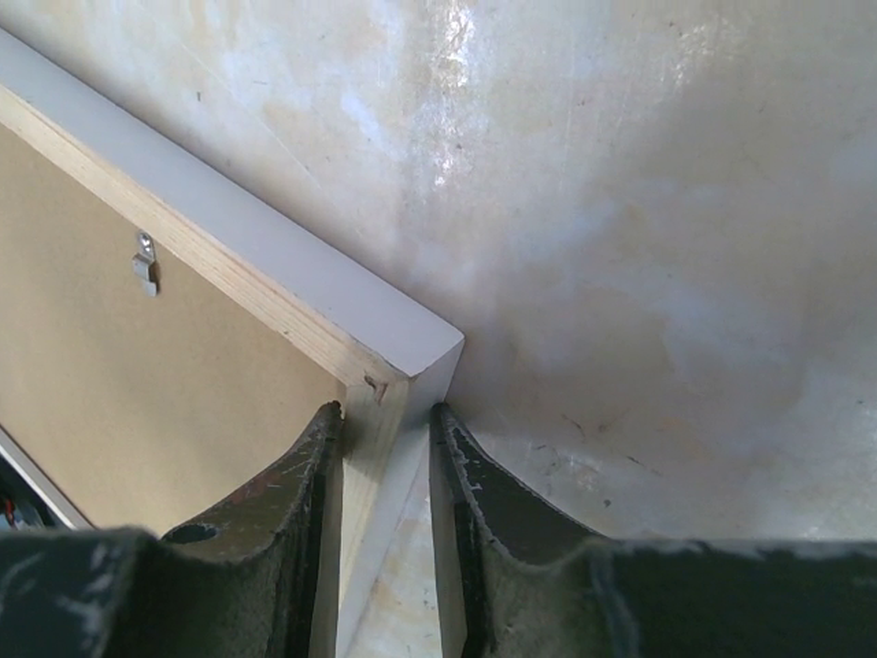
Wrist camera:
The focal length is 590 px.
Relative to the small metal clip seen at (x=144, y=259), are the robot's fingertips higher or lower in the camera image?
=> In the camera image, the robot's fingertips appear lower than the small metal clip seen at (x=144, y=259).
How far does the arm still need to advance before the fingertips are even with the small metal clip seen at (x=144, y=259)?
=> Estimated 2.3 in.
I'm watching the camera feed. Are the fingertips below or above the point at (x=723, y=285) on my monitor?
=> In the image, the fingertips are below the point at (x=723, y=285).
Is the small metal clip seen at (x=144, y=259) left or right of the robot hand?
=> Hmm, left.
